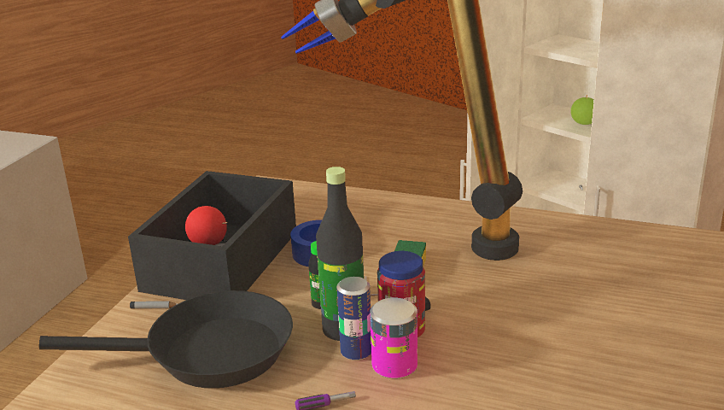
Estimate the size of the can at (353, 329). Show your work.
Physical size: about 13.9 cm
Edges: (353, 277), (354, 359)
Apparent size = sqrt((354 - 353)^2 + (359 - 277)^2) = 82 px
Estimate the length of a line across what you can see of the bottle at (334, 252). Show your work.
Physical size: about 7.2 cm
Edges: (318, 254), (362, 251)
Apparent size = sqrt((362 - 318)^2 + (254 - 251)^2) = 44 px
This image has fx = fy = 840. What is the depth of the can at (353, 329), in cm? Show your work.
Distance from the camera = focal length * physical size / apparent size = 840 * 13.9 / 82 = 142.4 cm
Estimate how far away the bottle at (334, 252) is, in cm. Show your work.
Distance from the camera = focal length * physical size / apparent size = 840 * 7.2 / 44 = 137.5 cm
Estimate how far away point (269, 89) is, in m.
4.979
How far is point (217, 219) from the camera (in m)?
1.581
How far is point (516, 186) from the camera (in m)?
1.623
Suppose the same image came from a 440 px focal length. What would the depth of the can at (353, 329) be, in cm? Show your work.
Distance from the camera = focal length * physical size / apparent size = 440 * 13.9 / 82 = 74.6 cm
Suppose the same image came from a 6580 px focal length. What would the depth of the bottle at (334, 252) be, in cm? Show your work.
Distance from the camera = focal length * physical size / apparent size = 6580 * 7.2 / 44 = 1076.7 cm
